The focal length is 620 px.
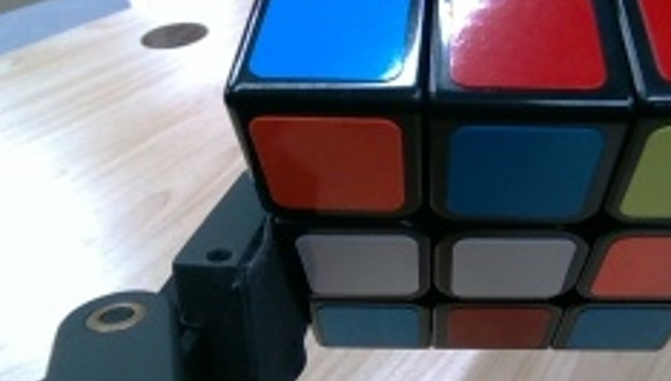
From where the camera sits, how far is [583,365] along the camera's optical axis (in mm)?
209

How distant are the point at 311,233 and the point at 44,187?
29.3 cm

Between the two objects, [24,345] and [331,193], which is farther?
[24,345]

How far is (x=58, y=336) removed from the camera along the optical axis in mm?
72

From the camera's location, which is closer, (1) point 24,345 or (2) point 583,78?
(2) point 583,78

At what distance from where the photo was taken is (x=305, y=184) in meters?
0.08

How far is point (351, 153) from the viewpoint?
71 mm

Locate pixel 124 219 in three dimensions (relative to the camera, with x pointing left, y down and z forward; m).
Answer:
(0.098, 0.014, 0.310)

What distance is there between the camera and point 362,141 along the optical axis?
69 millimetres

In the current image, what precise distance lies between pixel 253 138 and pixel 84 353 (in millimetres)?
28

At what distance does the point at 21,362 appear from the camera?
24.6 centimetres

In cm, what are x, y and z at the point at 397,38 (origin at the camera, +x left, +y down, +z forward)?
(-0.7, -1.6, 6.7)

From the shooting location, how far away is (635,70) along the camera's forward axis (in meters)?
0.06

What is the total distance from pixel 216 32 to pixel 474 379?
362 mm

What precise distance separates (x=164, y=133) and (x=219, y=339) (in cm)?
31.0

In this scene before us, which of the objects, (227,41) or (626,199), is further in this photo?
(227,41)

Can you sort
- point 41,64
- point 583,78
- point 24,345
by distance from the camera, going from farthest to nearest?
point 41,64 > point 24,345 > point 583,78

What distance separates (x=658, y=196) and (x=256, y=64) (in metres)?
0.05

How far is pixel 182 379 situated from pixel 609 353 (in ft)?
0.62

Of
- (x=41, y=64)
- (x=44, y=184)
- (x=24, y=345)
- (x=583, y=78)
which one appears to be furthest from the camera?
(x=41, y=64)

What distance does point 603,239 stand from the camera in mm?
77

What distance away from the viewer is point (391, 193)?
0.07 metres

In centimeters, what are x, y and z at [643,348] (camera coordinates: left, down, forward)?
(-5.3, 2.7, 10.0)
